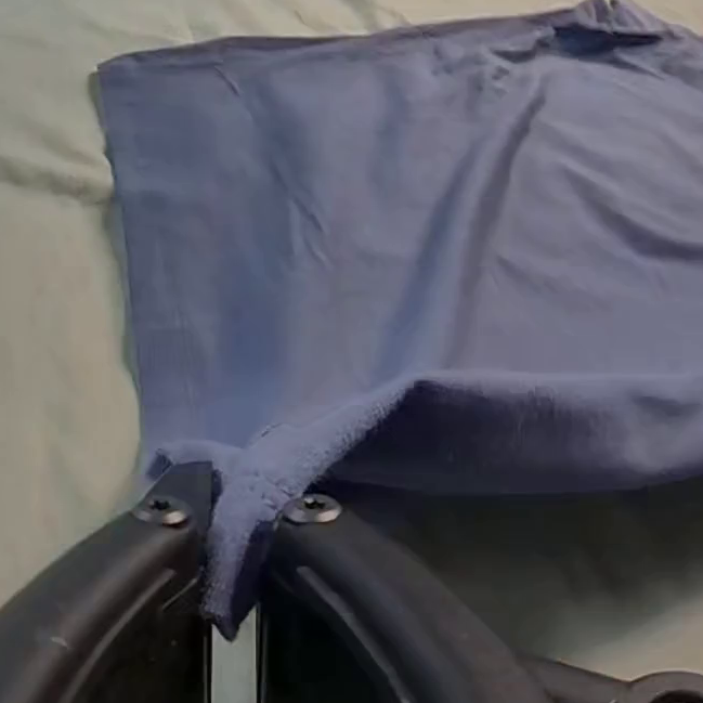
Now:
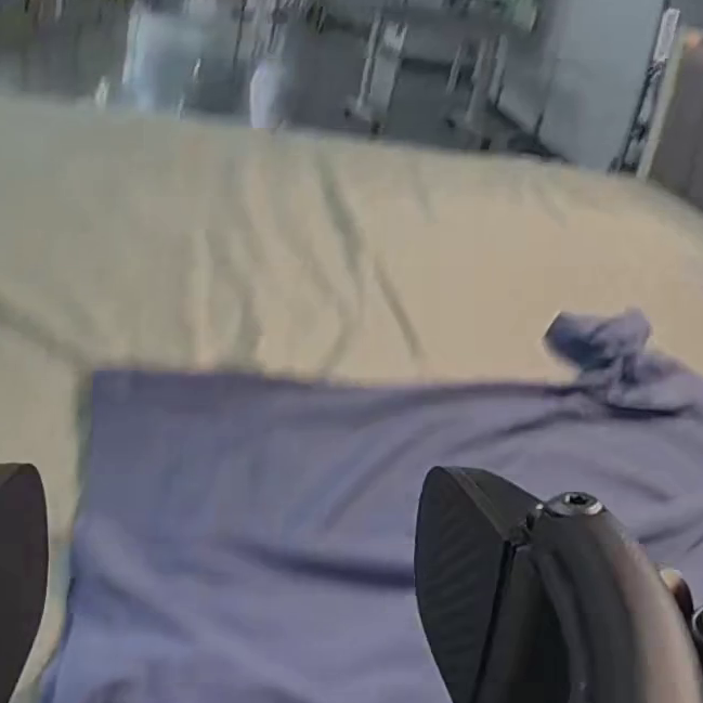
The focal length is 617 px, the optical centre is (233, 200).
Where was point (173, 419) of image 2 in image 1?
[208, 227]
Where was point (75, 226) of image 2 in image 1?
[27, 49]
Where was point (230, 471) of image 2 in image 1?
[309, 279]
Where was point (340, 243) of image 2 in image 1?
[349, 8]
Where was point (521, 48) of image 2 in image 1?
out of view
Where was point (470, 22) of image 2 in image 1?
out of view
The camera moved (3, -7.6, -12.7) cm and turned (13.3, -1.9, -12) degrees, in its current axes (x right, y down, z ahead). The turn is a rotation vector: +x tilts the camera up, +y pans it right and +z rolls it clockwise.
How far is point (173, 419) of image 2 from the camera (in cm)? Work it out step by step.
Match in image 1: (208, 227)
Lens distortion: too large to triangulate
Depth: about 41.9 cm
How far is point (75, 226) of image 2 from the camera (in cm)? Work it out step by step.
Match in image 1: (27, 49)
Lens distortion: too large to triangulate
Depth: about 68.9 cm
